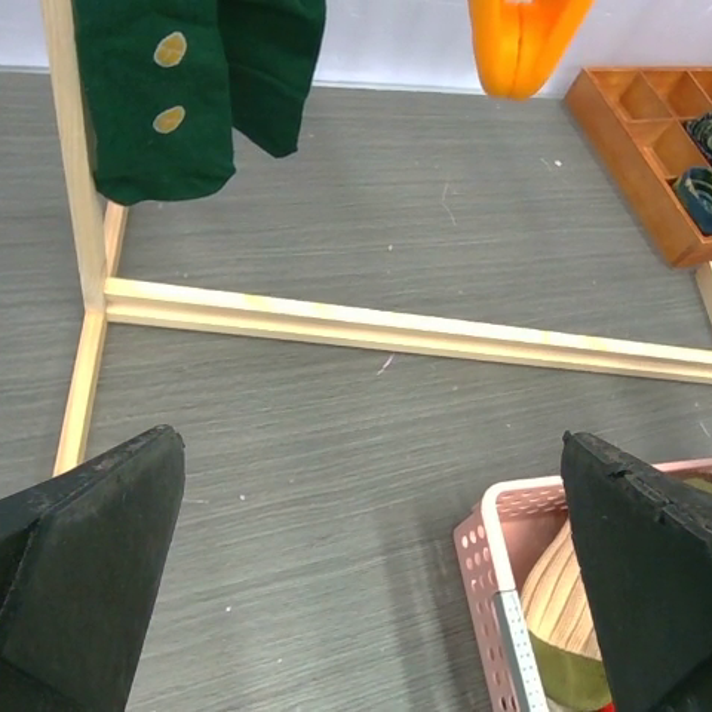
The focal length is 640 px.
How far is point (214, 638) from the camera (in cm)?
39.4
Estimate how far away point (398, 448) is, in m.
0.493
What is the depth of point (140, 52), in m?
0.292
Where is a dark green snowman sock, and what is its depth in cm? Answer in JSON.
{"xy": [147, 40], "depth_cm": 29.0}
